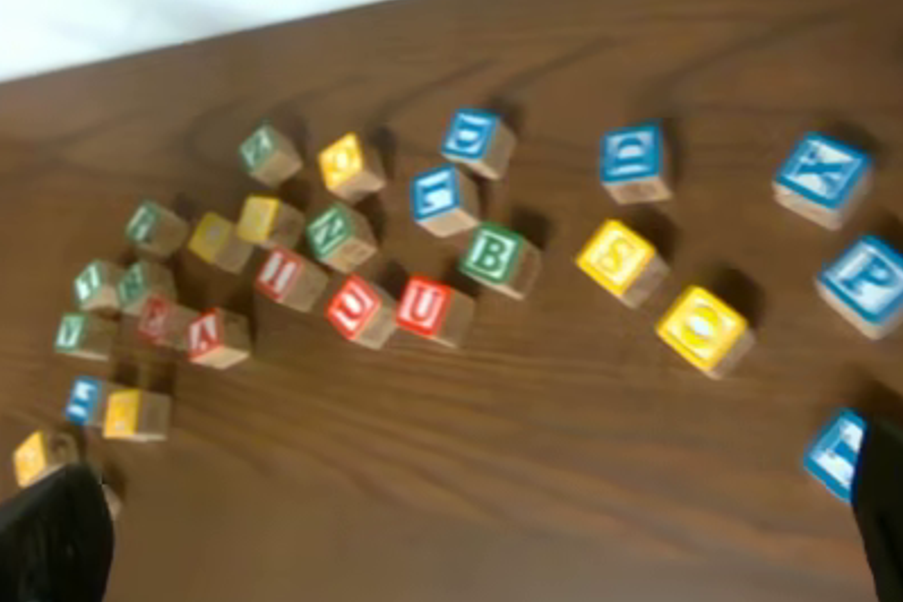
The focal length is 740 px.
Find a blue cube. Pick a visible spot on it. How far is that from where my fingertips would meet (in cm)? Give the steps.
Where the fingertips would meet: pixel (455, 505), depth ≈ 9.5 cm
Blue cube: pixel (867, 284), depth ≈ 31.1 cm
Forward = object depth − fingertip depth = 31.1 − 9.5 = 21.6 cm
Right of the fingertips ≈ 17.5 cm
Down from the fingertips ≈ -1.4 cm
Total distance = √(forward² + right² + down²) = √(21.6² + 17.5² + (-1.4)²) = 27.8 cm
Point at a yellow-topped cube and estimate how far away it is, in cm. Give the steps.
Position in the image: (702, 329)
Opposite edges: (675, 305), (739, 359)
Apparent size = √((739 − 675)² + (359 − 305)²) = 84 px
Physical size ≈ 3.8 cm
Depth = focal length × physical size ÷ apparent size = 740 × 3.8 ÷ 84 = 33.5 cm
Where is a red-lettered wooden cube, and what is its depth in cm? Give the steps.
Position in the image: (360, 308)
Opposite edges: (333, 298), (392, 327)
Apparent size = √((392 − 333)² + (327 − 298)²) = 66 px
Physical size ≈ 4.0 cm
Depth = focal length × physical size ÷ apparent size = 740 × 4.0 ÷ 66 = 44.8 cm
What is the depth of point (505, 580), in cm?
37.6
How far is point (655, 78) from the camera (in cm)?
42.5
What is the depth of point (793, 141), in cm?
37.6
